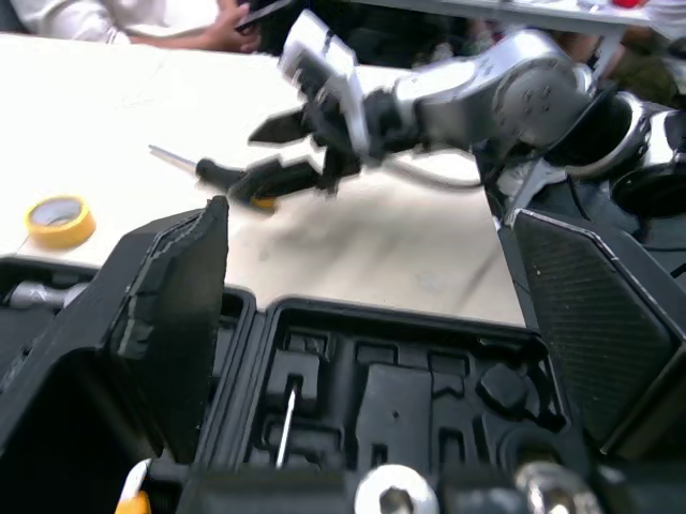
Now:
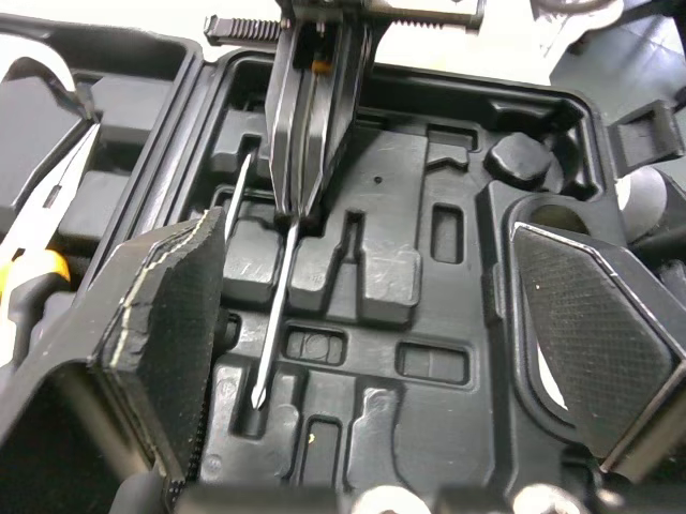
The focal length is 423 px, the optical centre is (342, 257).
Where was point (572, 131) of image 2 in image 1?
[542, 363]
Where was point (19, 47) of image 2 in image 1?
hidden
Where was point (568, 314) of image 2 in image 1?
on the gripper
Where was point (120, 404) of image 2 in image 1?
on the gripper
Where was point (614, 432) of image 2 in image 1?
on the gripper
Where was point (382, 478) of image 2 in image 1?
out of view
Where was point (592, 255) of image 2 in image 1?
on the gripper
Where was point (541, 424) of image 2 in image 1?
out of view
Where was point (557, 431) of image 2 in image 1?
out of view
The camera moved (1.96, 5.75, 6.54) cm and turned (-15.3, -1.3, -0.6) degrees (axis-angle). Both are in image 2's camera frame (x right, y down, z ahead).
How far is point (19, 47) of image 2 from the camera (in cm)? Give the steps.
Match in image 1: hidden, so can't triangulate
Depth ≈ 21.6 cm
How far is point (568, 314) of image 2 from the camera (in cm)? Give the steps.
Match in image 1: it moves with the camera, so can't triangulate
Depth ≈ 8.1 cm
